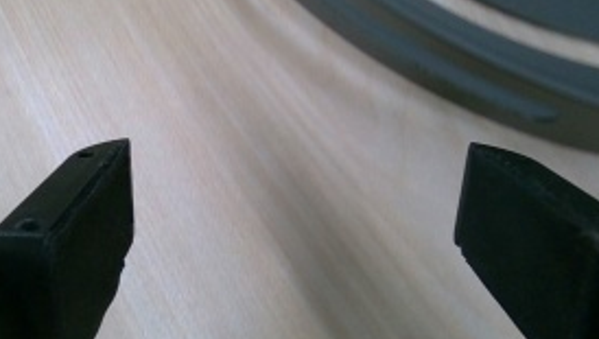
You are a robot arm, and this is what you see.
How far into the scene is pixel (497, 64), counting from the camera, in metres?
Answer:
Seen from the camera, pixel (497, 64) lies at a depth of 0.121 metres.
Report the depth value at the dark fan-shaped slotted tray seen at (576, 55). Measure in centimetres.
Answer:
The distance from the camera to the dark fan-shaped slotted tray seen at (576, 55) is 15.7 centimetres.
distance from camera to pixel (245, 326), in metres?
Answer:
Pixel (245, 326) lies at roughly 0.154 metres from the camera.
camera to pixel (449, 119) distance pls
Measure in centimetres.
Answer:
From where the picture was taken, pixel (449, 119) is about 15.7 centimetres away.
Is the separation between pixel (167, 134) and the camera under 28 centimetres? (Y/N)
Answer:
Y
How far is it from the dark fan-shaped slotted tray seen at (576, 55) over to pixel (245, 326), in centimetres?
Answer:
The straight-line distance between the dark fan-shaped slotted tray seen at (576, 55) and pixel (245, 326) is 13.5 centimetres.
